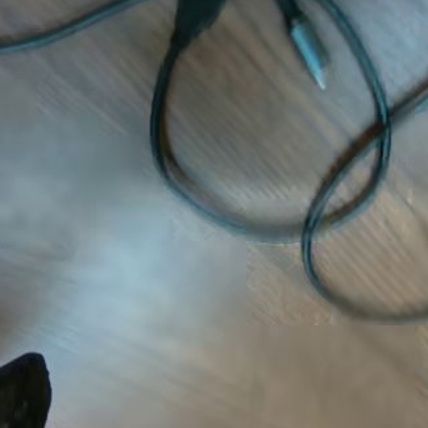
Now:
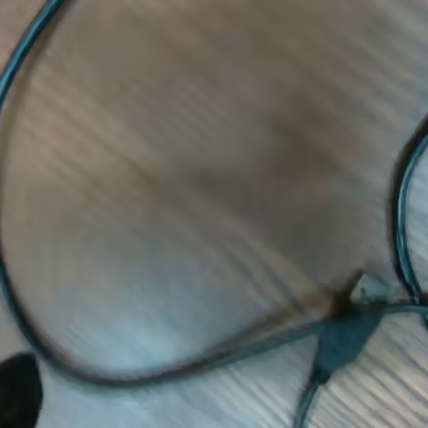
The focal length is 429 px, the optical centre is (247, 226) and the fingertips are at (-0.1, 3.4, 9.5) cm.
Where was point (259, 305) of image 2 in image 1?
out of view
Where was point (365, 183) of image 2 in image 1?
out of view
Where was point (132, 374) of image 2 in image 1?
[2, 37]
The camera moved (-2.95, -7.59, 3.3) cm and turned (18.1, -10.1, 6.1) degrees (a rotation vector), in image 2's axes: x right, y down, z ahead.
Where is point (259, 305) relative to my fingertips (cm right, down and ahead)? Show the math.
Same point in image 1: out of view, so can't triangulate
Depth by eye ≈ 17.4 cm
Right of the camera = (x - centre x) * depth / focal length = (259 - 247) * 17.4 / 429 = 0.5 cm
Down from the camera = (y - centre y) * depth / focal length = (305 - 226) * 17.4 / 429 = 3.2 cm
From the fingertips = (right, down, depth) - fingertips = (0.5, 3.2, 17.4) - (-0.1, 3.4, 9.5) = (0.6, -0.2, 7.9) cm
Would closing now pinch that exact spot? no
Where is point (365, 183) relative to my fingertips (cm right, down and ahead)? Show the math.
Same point in image 1: out of view, so can't triangulate
Depth by eye ≈ 15.8 cm
Right of the camera = (x - centre x) * depth / focal length = (365 - 247) * 15.8 / 429 = 4.3 cm
Down from the camera = (y - centre y) * depth / focal length = (183 - 226) * 15.8 / 429 = -1.6 cm
From the fingertips = (right, down, depth) - fingertips = (4.3, -1.6, 15.8) - (-0.1, 3.4, 9.5) = (4.4, -5.0, 6.3) cm
Would closing now pinch that exact spot? no
